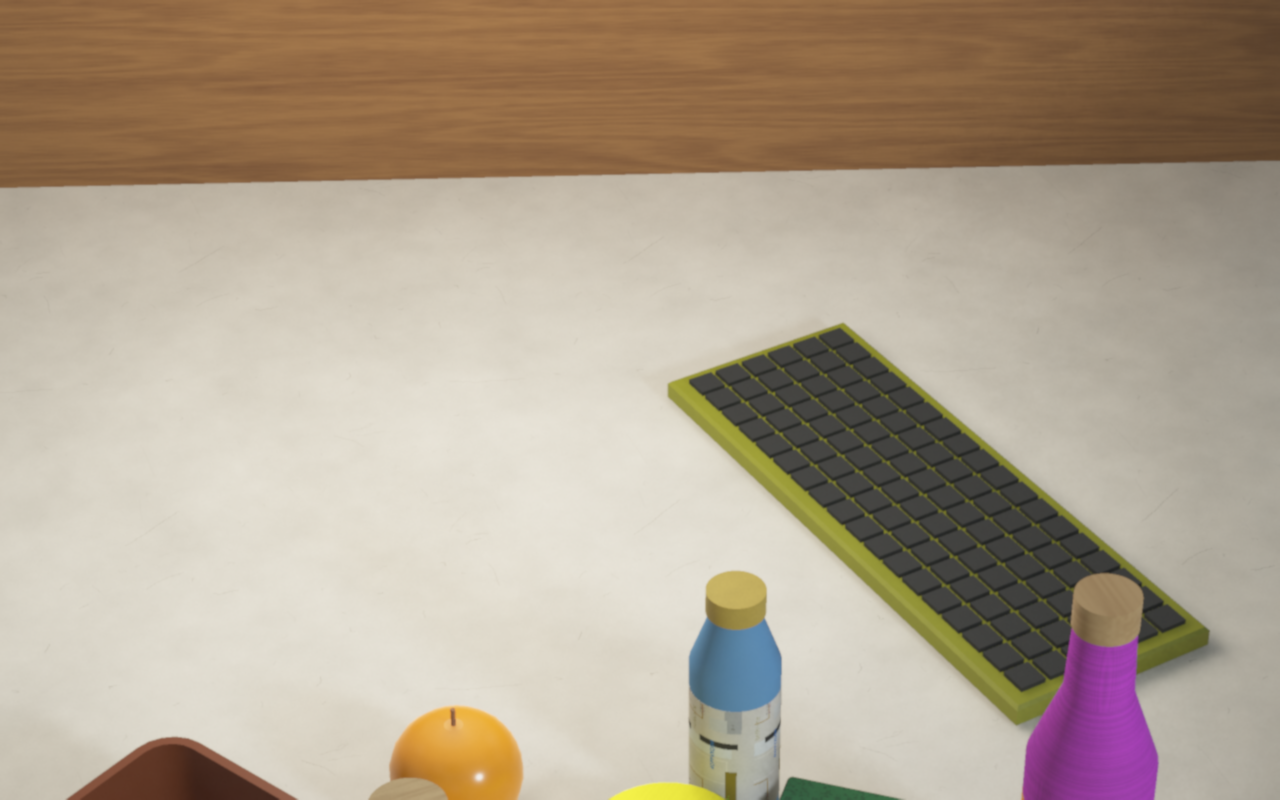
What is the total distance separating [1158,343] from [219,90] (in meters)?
0.65

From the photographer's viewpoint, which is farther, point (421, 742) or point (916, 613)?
point (916, 613)

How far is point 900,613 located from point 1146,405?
0.26 m

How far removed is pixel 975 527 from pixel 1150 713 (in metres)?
0.16

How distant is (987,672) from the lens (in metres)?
1.59

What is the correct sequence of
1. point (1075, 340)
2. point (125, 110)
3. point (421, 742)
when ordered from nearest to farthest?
point (421, 742) < point (1075, 340) < point (125, 110)

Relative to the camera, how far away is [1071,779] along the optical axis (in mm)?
1323

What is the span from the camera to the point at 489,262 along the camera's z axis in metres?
1.96

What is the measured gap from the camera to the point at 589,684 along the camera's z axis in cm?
160.5

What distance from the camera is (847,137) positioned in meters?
2.04

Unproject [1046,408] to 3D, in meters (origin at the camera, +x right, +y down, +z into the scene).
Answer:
(0.249, 0.005, 1.814)

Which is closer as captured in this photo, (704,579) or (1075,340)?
(704,579)

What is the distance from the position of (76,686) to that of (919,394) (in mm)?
535

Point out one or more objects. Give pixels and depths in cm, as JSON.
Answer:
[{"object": "bottle", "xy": [735, 693], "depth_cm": 144.7}]

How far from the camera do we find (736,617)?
1.43 metres

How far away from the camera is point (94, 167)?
2.04m

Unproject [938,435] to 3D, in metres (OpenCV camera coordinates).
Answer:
(0.177, 0.021, 1.763)

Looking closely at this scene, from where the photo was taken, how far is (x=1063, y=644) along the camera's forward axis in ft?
5.27
